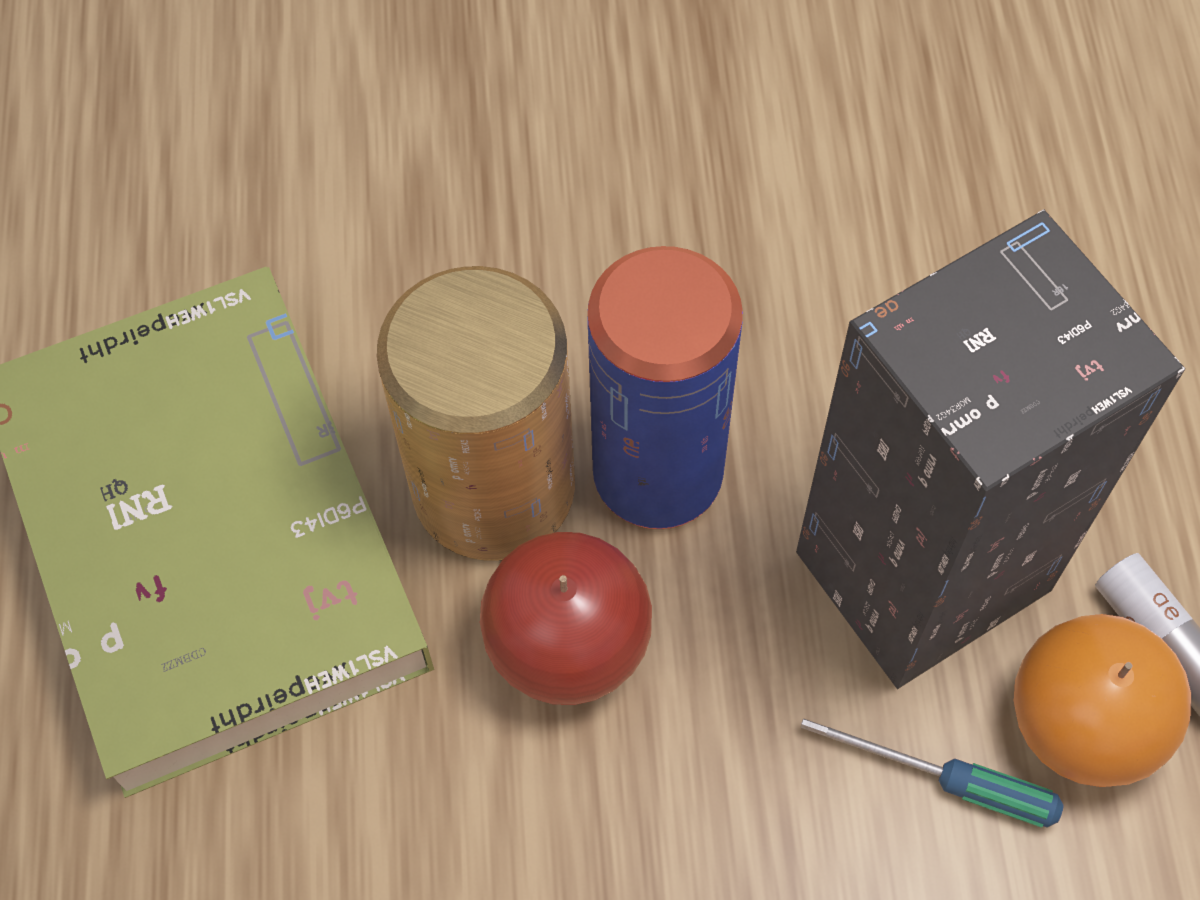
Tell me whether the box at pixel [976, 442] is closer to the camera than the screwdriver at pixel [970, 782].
Yes.
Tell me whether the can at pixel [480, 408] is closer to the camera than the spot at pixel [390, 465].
Yes.
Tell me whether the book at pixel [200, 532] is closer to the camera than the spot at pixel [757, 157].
Yes.
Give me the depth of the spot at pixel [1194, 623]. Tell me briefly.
The depth is 0.672 m.
